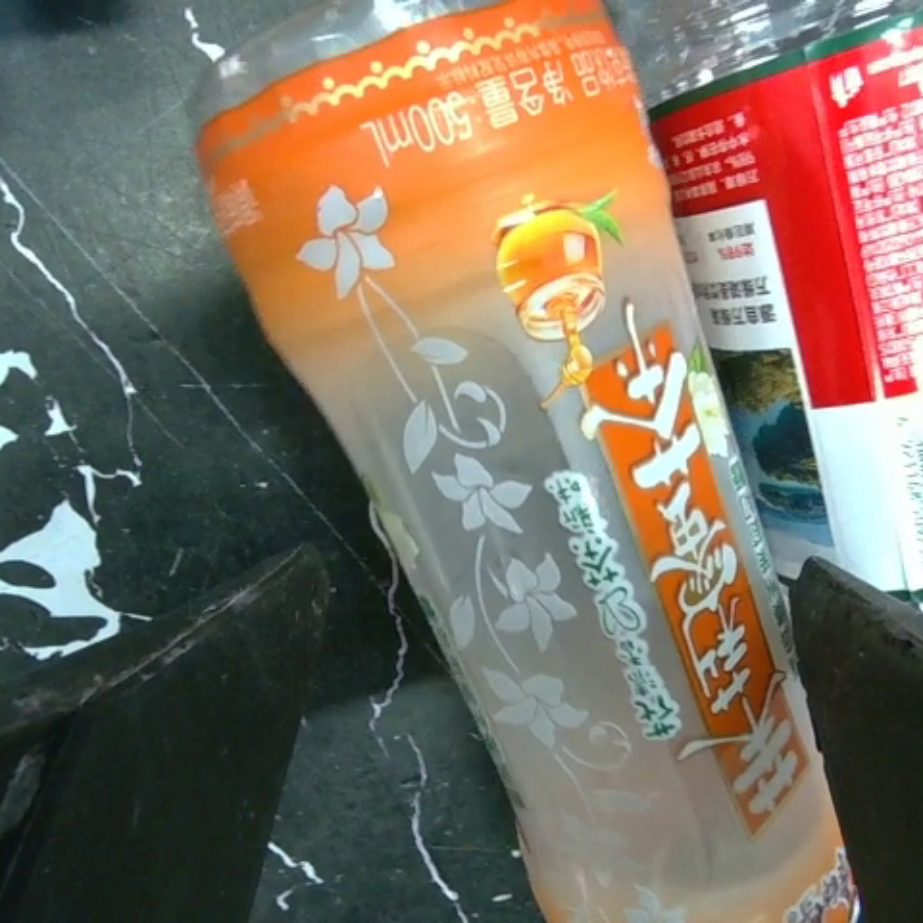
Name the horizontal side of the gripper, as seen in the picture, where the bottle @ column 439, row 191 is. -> left
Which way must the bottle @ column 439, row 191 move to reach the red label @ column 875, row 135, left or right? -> right
